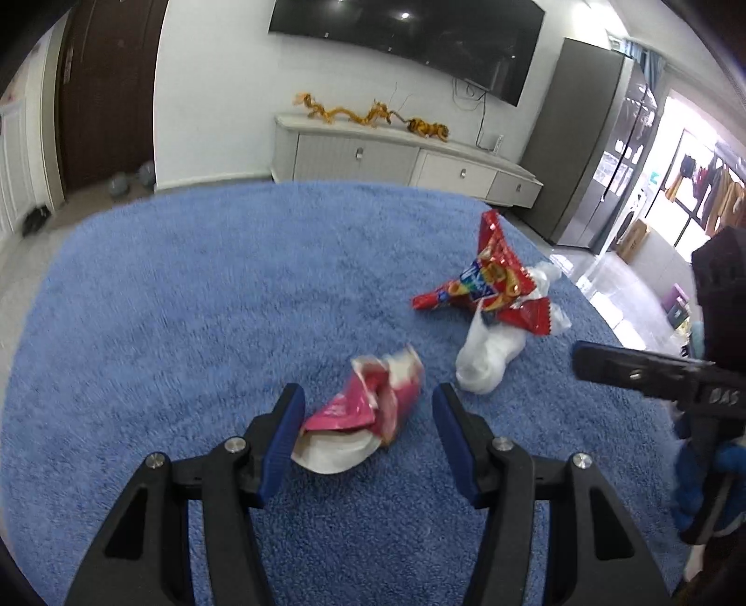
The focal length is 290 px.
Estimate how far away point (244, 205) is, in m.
0.250
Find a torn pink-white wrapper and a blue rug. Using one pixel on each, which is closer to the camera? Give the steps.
Torn pink-white wrapper: pixel (363, 417), depth ≈ 10.9 cm
Blue rug: pixel (175, 316), depth ≈ 14.9 cm
Depths: 10.9 < 14.9
Closer: torn pink-white wrapper
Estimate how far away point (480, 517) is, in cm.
10.7
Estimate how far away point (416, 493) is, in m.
0.113
